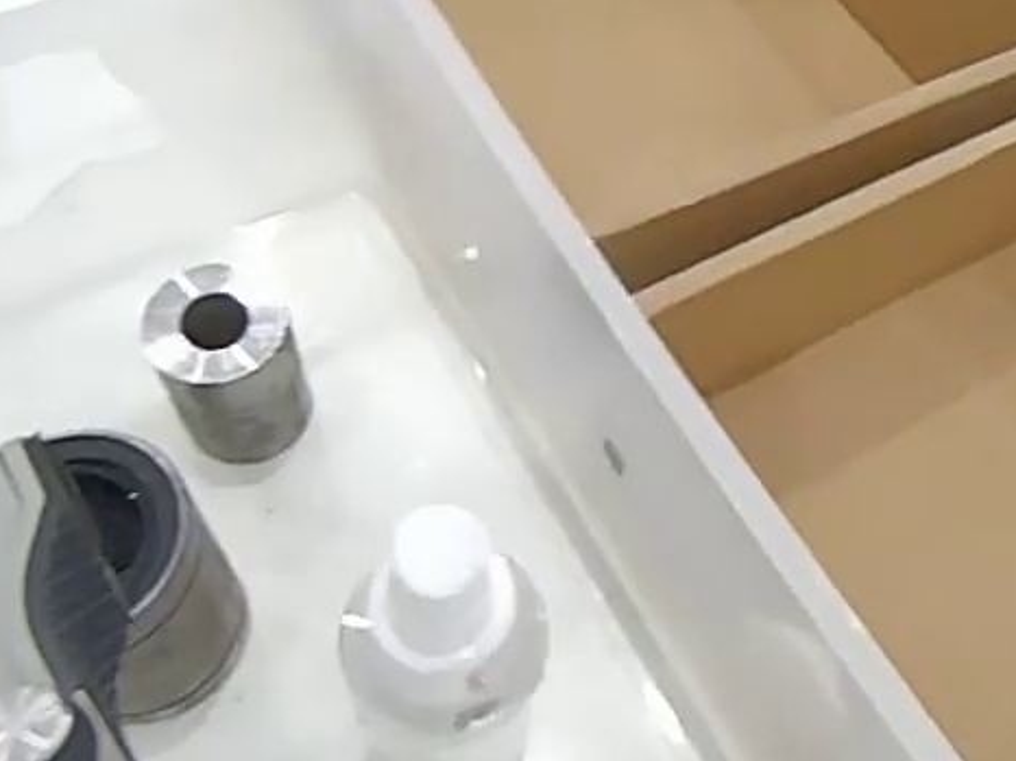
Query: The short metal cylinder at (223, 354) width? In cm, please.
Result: 3.5 centimetres
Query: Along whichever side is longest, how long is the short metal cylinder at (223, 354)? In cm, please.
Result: 5.8 centimetres
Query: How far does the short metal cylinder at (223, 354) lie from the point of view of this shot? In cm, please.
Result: 27.2 centimetres
